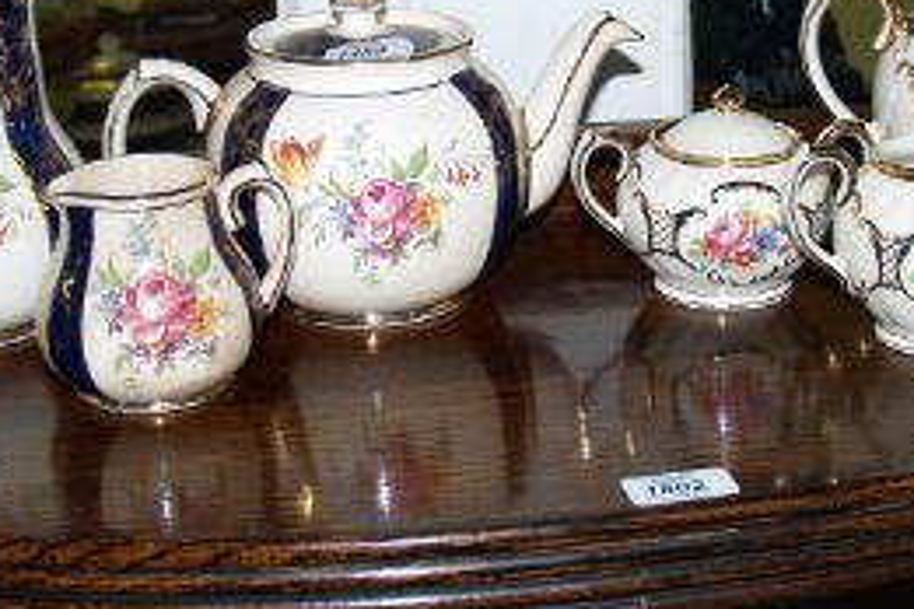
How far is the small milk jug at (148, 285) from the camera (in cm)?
87.3
